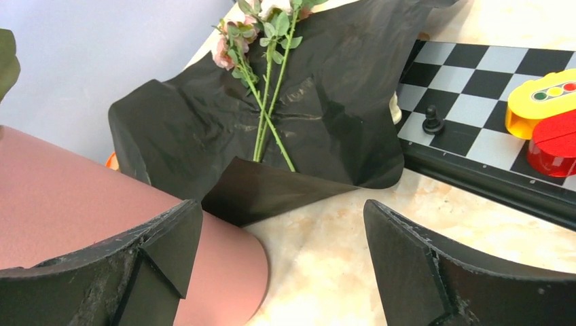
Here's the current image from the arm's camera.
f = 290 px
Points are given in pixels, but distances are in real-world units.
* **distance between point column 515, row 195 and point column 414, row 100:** 5.5 inches
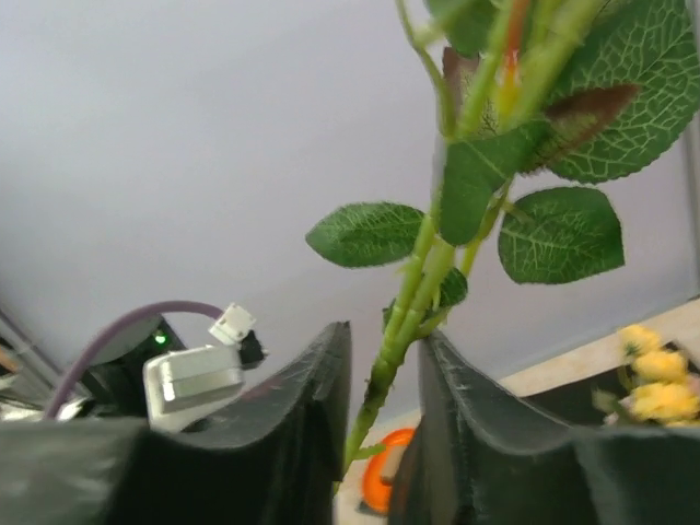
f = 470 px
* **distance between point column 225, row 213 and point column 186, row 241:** 2.8 inches
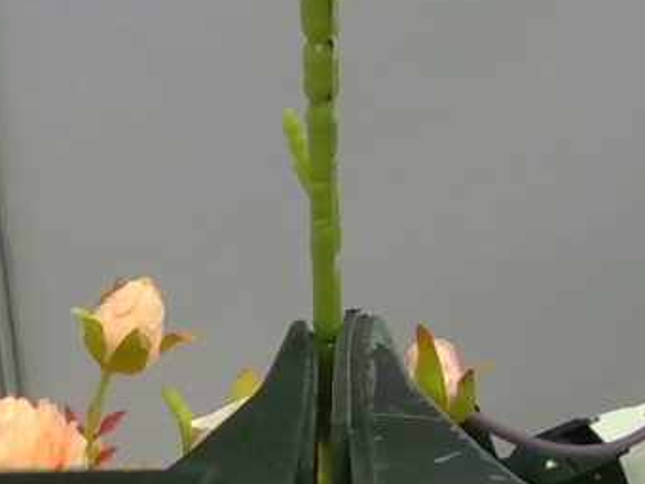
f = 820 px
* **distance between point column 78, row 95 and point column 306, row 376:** 35.8 inches
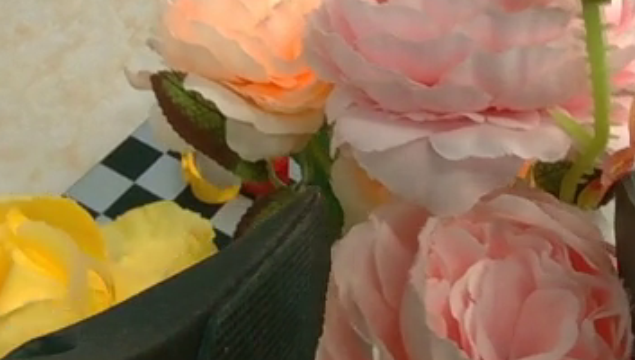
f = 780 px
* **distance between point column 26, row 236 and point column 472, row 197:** 3.6 inches
